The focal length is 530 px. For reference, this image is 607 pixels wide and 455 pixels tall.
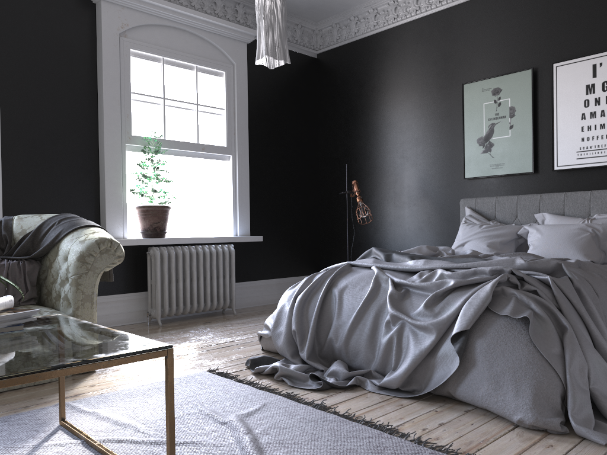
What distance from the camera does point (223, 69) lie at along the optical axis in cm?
634

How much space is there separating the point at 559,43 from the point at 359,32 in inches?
104

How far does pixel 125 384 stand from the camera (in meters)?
3.37

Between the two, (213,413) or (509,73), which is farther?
(509,73)

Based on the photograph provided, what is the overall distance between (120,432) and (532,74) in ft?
16.4

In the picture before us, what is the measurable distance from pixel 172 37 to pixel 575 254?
4676 millimetres

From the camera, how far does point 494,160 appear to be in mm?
5669

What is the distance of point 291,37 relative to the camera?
7.21 meters

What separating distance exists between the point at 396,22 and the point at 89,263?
4873mm

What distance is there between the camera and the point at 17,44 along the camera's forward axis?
16.0ft

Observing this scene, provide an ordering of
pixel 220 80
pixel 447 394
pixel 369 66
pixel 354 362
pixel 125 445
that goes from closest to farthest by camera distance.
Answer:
1. pixel 125 445
2. pixel 447 394
3. pixel 354 362
4. pixel 220 80
5. pixel 369 66

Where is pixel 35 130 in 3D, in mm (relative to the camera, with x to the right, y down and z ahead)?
(-2532, -1016, 4973)

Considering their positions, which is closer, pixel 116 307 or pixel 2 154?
pixel 2 154

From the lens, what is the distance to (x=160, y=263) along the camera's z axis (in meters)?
5.57

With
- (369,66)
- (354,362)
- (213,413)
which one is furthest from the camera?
(369,66)

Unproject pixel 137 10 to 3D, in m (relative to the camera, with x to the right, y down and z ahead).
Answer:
(-1.75, -2.40, 5.54)

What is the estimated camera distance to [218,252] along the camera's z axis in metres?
5.99

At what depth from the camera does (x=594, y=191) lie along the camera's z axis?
16.0 feet

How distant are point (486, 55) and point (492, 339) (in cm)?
404

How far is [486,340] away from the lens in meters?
2.80

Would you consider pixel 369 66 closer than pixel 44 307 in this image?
No

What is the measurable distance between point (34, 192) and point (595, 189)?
210 inches

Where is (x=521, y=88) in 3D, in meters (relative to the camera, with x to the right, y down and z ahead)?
(2.26, -1.55, 5.45)
